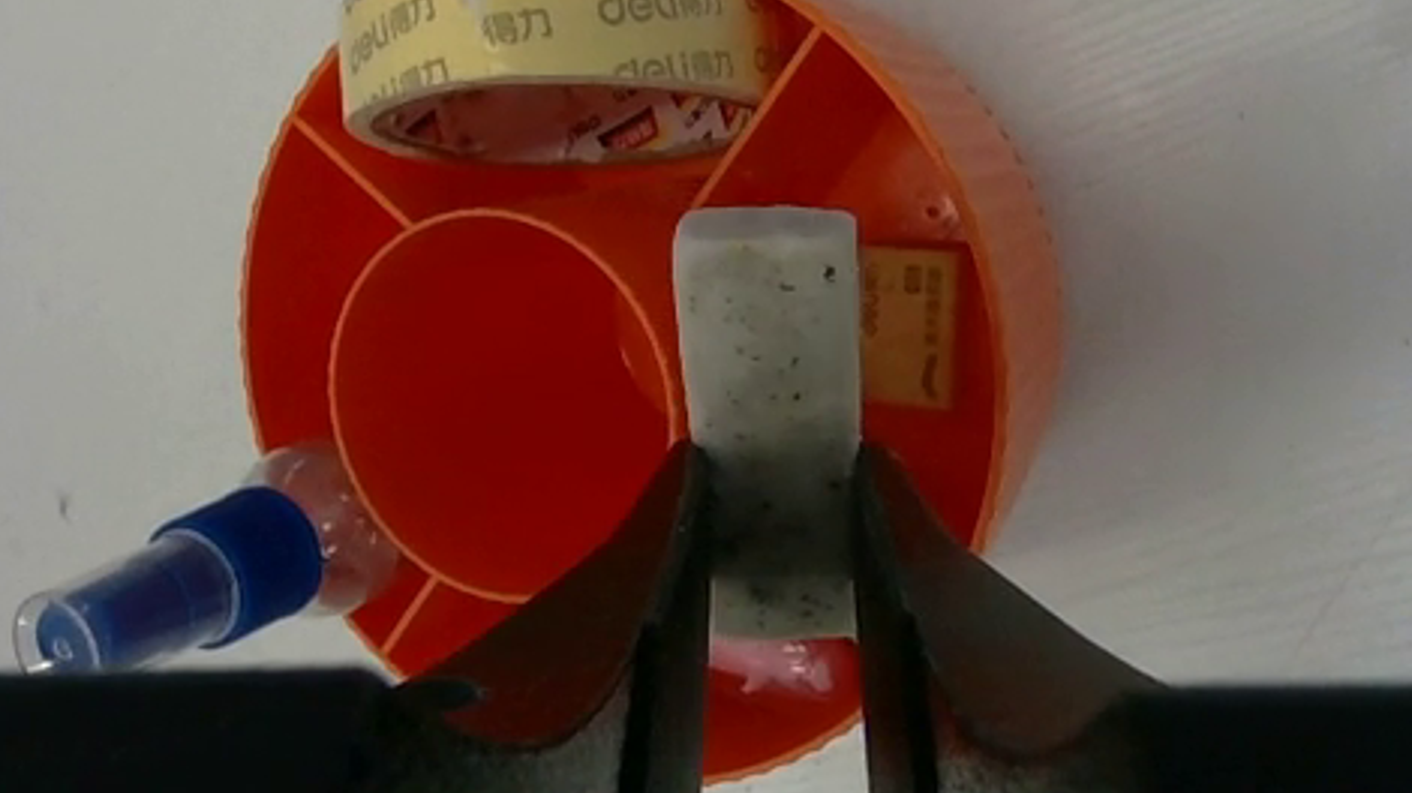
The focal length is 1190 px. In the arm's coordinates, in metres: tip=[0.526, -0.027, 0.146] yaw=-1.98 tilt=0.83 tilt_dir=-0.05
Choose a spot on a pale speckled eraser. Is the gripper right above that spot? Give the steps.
Pale speckled eraser: pixel (764, 277)
Where the gripper would land: (787, 439)
Gap right in the image ≈ 0.001 m
Gap up in the image ≈ 0.022 m
Image right, in the arm's axes = (cos(yaw), sin(yaw)) = (cos(-1.98), sin(-1.98)) = (-0.398, -0.917)
Image up, in the arm's axes = (-sin(yaw), cos(yaw)) = (0.917, -0.398)
Move = gap right × image right + gap up × image up = 0.001 × (-0.398, -0.917) + 0.022 × (0.917, -0.398) = (0.020, -0.010) m
New position = tip + move = (0.526, -0.027) + (0.020, -0.010) = (0.546, -0.037) m
Distance to move = √(0.020² + (-0.010)²) = 0.022 m
Lined up (within 0.02 m)? 0.022 ≥ 0.02, so no
